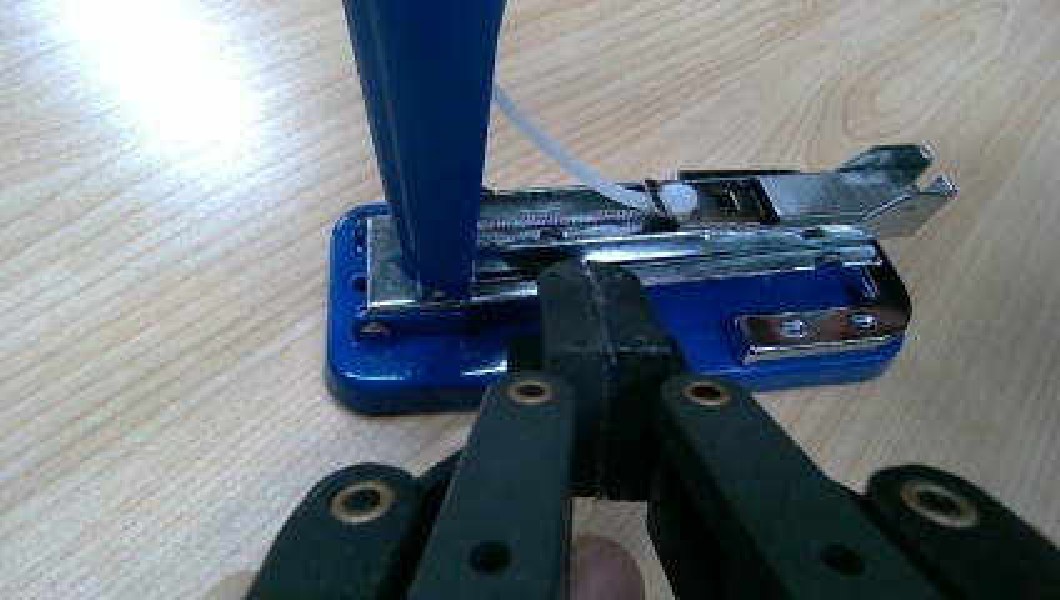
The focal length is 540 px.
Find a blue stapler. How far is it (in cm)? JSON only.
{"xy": [763, 268], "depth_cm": 11.9}
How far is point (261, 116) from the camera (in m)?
0.16
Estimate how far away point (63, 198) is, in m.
0.13
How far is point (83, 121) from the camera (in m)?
0.15
